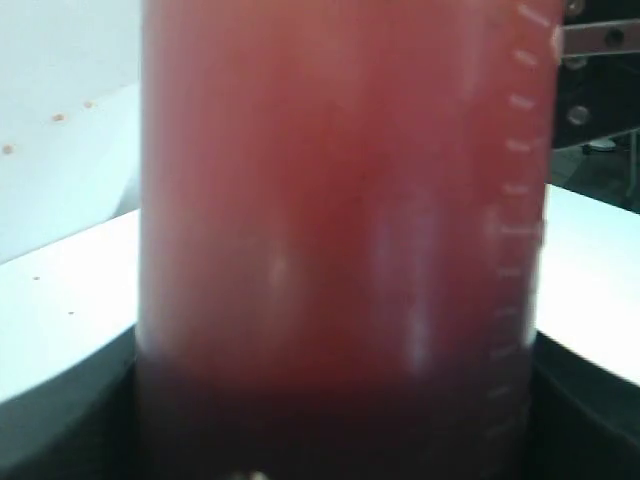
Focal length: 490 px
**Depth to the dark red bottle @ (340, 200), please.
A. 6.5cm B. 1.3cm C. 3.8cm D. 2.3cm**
A

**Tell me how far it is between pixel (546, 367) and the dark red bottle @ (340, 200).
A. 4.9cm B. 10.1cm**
A

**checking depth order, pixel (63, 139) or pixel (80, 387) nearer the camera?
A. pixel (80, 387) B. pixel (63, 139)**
A

